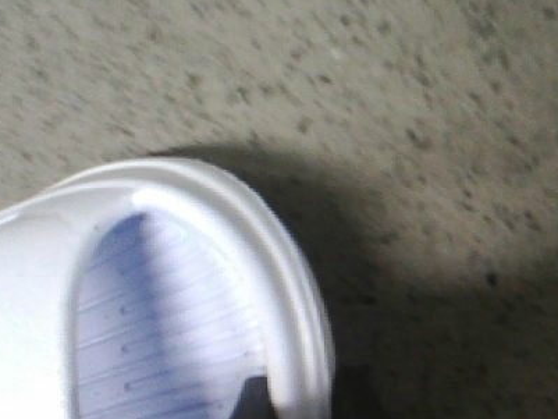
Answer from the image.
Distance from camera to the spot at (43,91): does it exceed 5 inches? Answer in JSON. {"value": true}
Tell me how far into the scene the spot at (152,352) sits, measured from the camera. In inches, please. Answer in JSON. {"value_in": 6.0}
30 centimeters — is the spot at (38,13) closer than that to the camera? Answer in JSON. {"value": true}
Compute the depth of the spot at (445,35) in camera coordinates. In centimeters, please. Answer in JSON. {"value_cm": 14.3}
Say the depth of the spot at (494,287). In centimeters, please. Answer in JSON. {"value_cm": 13.2}
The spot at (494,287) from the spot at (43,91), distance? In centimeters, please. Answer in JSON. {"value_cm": 13.6}
